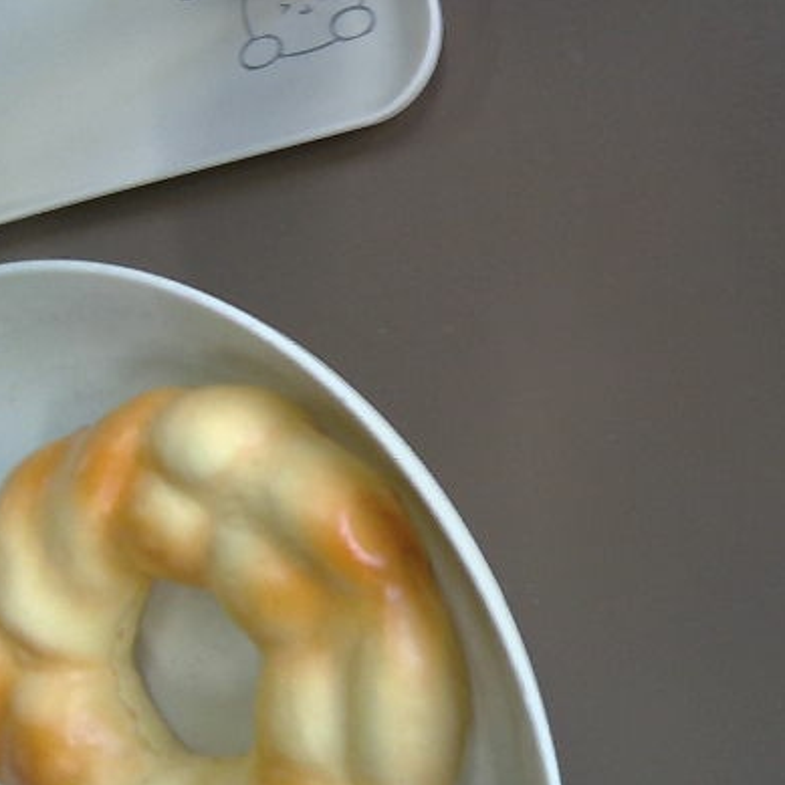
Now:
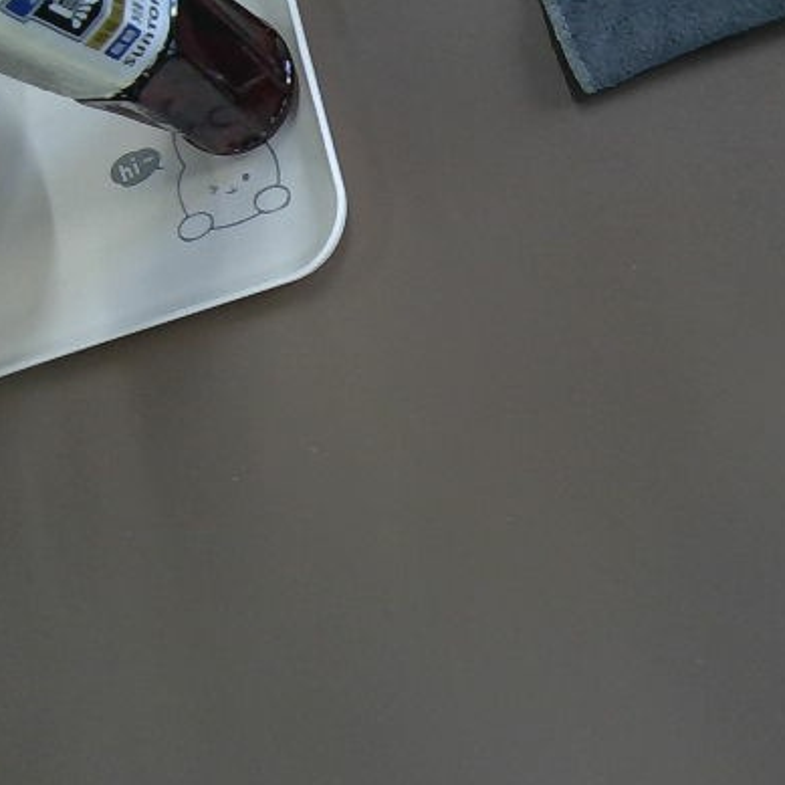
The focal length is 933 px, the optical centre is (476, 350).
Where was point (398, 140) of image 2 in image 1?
out of view
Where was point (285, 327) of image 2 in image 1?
[358, 181]
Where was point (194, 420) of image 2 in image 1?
[247, 282]
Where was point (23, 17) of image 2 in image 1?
out of view
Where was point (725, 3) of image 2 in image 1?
out of view
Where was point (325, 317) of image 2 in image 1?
[406, 172]
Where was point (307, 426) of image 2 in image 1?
[375, 300]
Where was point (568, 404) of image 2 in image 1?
[692, 301]
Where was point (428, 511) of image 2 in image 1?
[509, 413]
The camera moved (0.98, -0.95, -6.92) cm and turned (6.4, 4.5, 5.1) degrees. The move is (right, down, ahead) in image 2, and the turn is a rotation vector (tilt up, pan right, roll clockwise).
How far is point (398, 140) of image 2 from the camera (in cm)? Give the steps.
Match in image 1: out of view, so can't triangulate
Depth: about 41.8 cm
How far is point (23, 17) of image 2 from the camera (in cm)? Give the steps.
Match in image 1: out of view, so can't triangulate
Depth: about 27.7 cm
